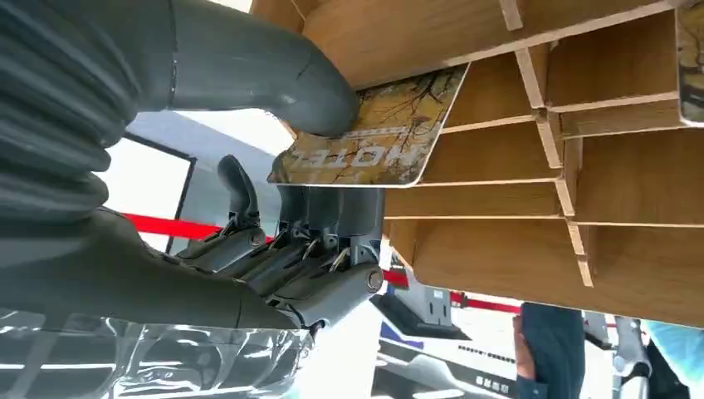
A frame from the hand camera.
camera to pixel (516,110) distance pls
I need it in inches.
4.6 inches
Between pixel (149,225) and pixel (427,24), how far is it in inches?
38.1 inches
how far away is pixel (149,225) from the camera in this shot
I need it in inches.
35.9 inches
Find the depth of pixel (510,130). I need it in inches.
5.6 inches
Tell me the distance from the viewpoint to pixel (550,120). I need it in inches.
4.4 inches
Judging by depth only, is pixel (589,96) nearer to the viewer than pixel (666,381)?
yep
